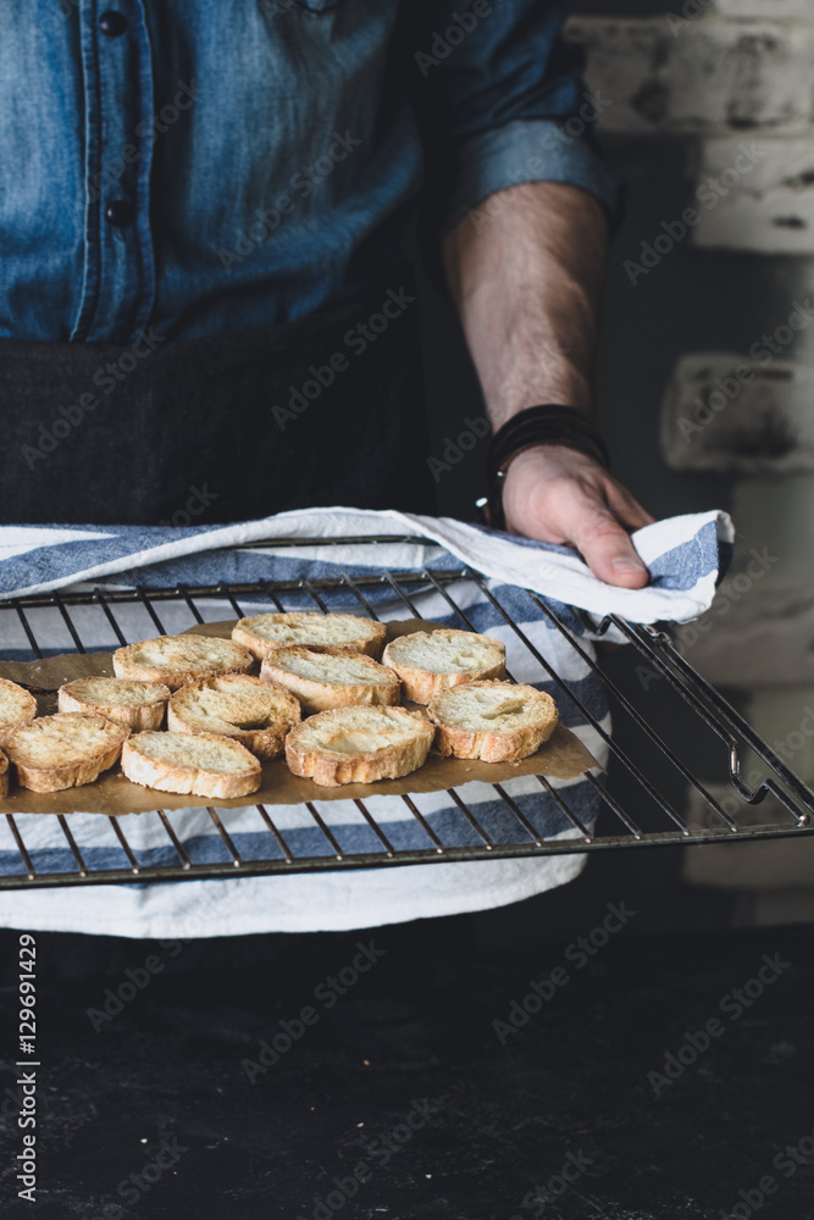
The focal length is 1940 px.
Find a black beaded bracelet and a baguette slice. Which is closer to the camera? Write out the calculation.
Black beaded bracelet: pixel (530, 437), depth ≈ 106.2 cm
Baguette slice: pixel (310, 632), depth ≈ 91.5 cm
Compare the depths: 91.5 < 106.2
Answer: baguette slice
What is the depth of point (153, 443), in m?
1.04
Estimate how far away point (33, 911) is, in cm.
95.0
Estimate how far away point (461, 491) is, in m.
1.35
